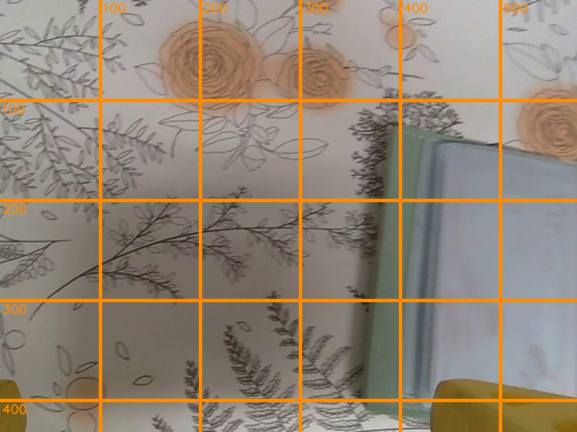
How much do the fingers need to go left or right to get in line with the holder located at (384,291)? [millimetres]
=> 51 mm right
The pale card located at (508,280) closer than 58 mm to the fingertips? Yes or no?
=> no
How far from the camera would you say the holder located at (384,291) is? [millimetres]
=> around 158 mm
